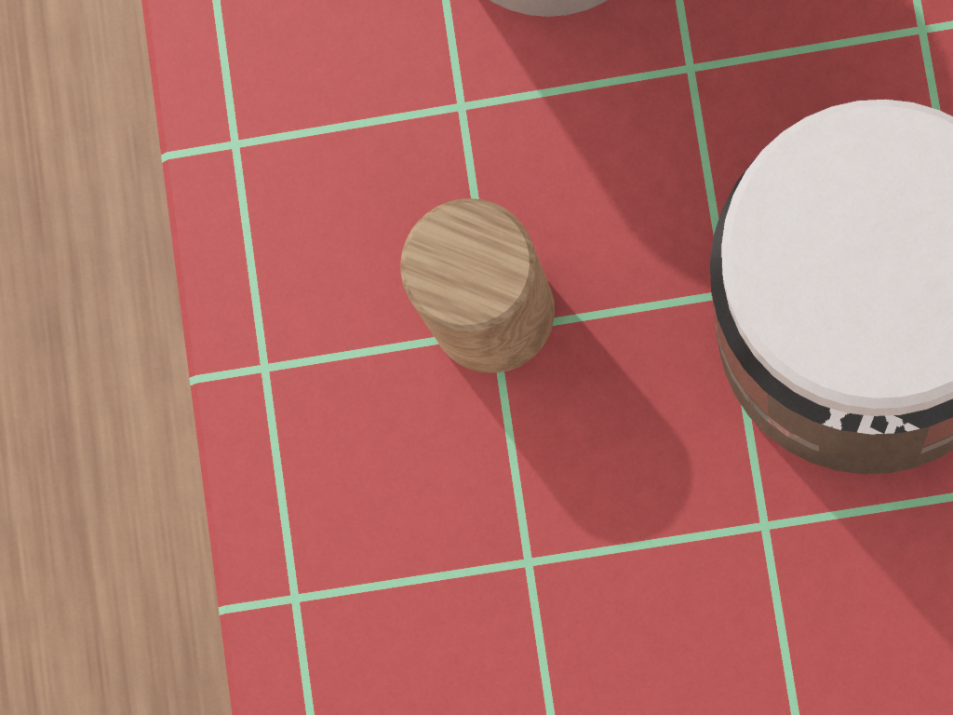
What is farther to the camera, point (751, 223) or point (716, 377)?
point (716, 377)

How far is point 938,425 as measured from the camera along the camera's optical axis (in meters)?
0.662

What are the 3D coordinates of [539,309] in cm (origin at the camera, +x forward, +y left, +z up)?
(71.1, -1.5, 1.2)

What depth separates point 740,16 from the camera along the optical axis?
2.475 ft

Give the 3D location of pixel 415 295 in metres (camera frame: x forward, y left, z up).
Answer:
(0.688, 0.014, 0.015)

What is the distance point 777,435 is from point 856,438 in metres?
0.049

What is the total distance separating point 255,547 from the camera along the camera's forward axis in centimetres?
74.4

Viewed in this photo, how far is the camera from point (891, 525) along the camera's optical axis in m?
0.728

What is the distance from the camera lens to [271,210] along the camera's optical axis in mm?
758

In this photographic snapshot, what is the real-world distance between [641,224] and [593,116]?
0.102 feet

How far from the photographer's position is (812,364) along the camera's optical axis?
64.2cm

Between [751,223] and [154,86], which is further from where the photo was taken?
[154,86]

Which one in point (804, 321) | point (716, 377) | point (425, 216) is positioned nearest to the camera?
point (804, 321)

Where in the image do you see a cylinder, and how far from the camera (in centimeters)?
(478, 285), 68.7 centimeters

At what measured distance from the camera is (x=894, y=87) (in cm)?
74.7

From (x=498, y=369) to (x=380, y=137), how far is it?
0.230 feet

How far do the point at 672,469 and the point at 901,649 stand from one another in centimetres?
7.2

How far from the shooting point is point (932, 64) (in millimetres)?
747
